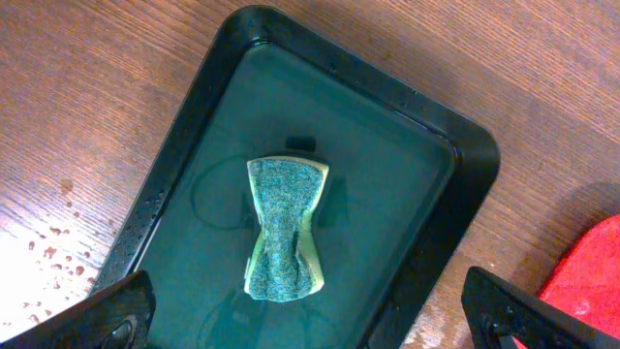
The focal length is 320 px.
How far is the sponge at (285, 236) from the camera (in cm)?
21.2
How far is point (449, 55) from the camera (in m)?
0.232
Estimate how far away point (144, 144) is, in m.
0.225
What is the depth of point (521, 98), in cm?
23.7
